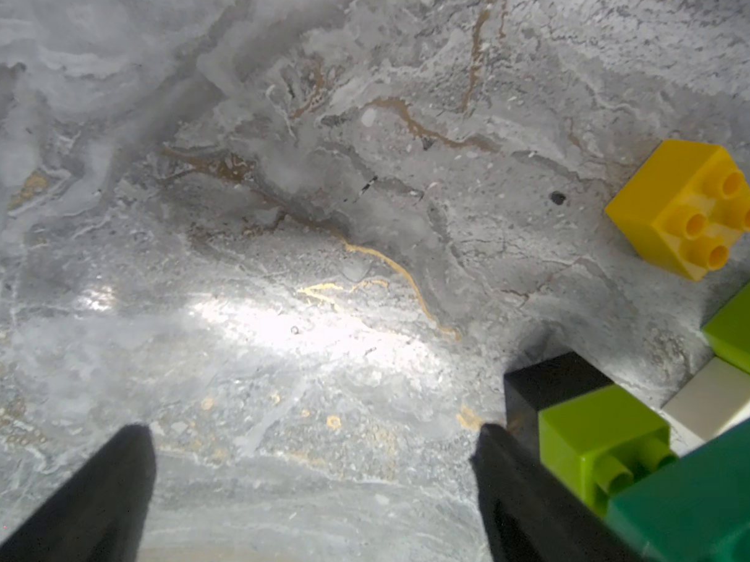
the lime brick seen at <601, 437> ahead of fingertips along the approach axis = 2.1 centimeters
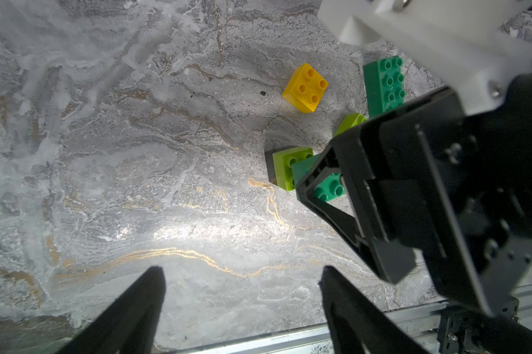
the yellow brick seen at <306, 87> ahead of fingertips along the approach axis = 14.0 centimeters
